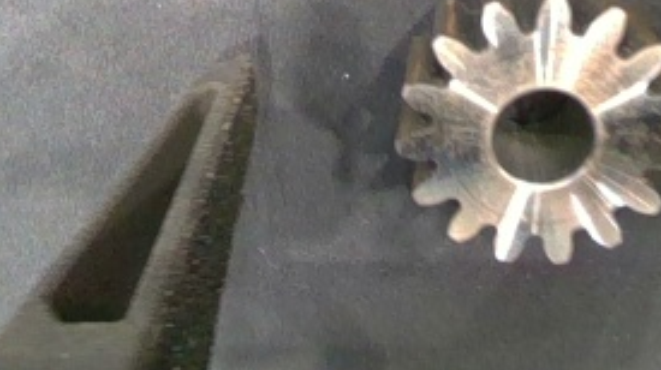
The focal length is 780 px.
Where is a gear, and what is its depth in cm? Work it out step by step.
Position in the image: (537, 135)
Endpoints: (500, 257), (571, 32)
Span in the image = sqrt((571 - 500)^2 + (257 - 32)^2) = 236 px
True span ≈ 3.4 cm
Depth = focal length * true span / span in the image = 780 * 3.4 / 236 = 11.2 cm
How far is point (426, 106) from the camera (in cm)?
11.2
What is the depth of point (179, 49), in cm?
13.4
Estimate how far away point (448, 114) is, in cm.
11.1
